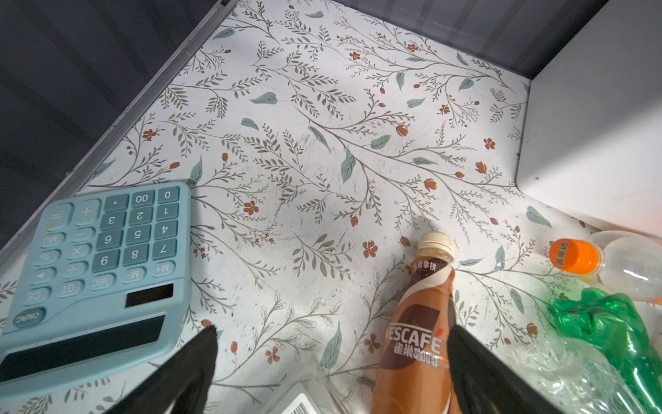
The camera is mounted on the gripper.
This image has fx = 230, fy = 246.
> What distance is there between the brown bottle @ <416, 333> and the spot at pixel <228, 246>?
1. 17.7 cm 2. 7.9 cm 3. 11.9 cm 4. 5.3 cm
1
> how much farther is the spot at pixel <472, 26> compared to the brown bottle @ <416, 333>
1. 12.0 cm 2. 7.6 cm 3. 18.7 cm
3
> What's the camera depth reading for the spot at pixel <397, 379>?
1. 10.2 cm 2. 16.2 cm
2
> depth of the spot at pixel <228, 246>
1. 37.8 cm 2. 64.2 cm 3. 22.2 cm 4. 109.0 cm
3
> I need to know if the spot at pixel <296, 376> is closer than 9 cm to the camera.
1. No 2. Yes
1
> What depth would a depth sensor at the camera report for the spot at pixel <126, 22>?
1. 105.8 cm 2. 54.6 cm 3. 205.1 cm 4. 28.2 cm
4
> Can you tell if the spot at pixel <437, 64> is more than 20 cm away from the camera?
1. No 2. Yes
2
